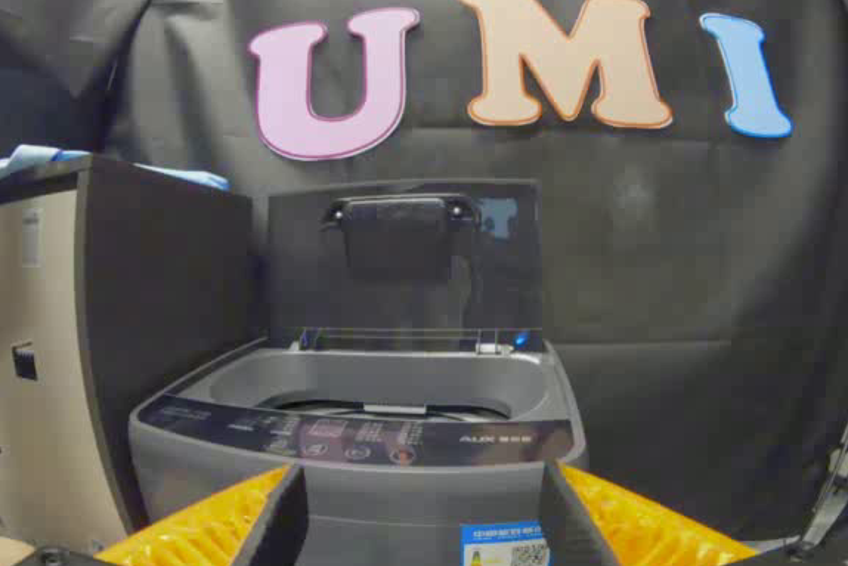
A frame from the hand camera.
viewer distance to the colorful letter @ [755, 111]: 68cm
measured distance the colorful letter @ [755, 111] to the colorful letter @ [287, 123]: 83cm
